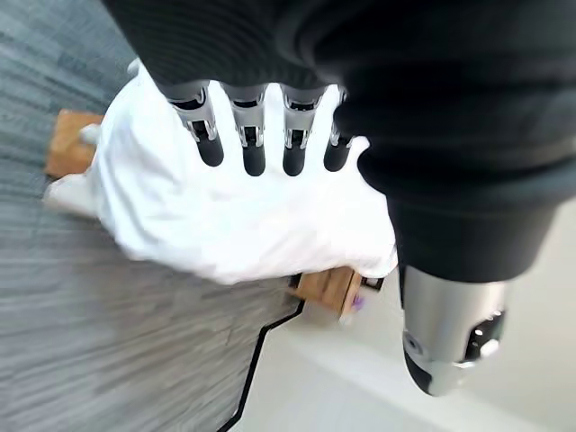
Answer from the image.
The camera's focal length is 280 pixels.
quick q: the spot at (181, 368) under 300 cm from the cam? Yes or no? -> yes
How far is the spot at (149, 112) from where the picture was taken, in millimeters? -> approximately 324 mm
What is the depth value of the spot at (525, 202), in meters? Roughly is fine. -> approximately 0.06 m
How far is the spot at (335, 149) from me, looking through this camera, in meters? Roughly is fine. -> approximately 0.19 m
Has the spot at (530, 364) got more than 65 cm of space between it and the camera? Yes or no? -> yes
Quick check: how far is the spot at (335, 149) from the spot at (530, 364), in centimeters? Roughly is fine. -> approximately 196 cm
